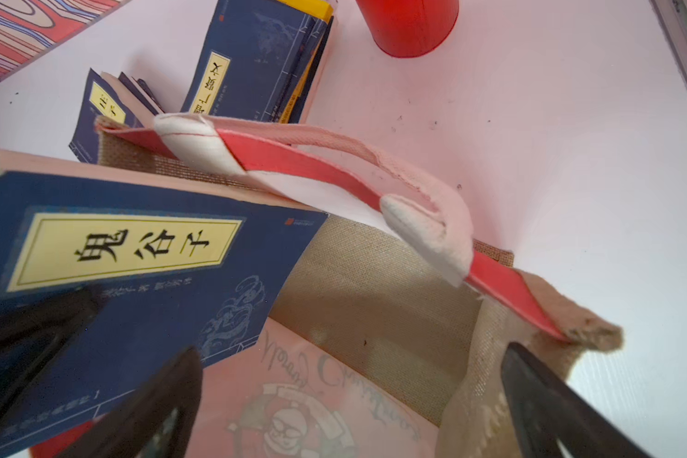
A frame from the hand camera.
Laterally, the yellow title label lies away from the gripper tips by 10.5 cm left.
The tool-frame vertical offset from the gripper line to the yellow title label comes out to 0.2 cm up.
The remaining forward travel before the fingers are even with the yellow title label is 5.0 cm.
